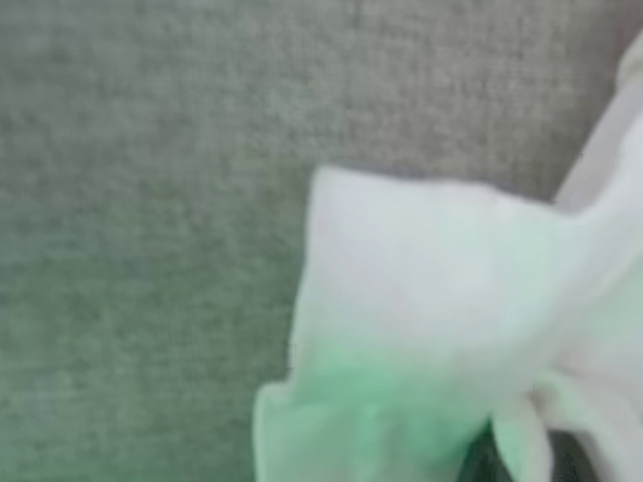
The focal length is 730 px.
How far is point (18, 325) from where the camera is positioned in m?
0.08

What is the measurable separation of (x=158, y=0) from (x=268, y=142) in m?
0.02

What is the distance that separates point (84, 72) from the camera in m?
0.08

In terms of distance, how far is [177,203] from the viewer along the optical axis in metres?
0.08

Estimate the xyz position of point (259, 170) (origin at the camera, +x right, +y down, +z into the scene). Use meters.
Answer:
(-0.005, -0.007, 0.077)

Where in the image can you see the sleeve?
(474,265)

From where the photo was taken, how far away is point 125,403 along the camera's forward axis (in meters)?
0.08

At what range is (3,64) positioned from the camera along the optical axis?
7.7 centimetres

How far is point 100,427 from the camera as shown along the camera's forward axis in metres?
0.08

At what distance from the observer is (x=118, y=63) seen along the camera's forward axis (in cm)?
7.7

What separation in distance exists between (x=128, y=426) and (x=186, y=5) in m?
0.04

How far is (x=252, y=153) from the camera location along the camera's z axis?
0.253ft

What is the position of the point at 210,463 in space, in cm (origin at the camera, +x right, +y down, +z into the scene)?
(-1.1, 2.3, 8.0)
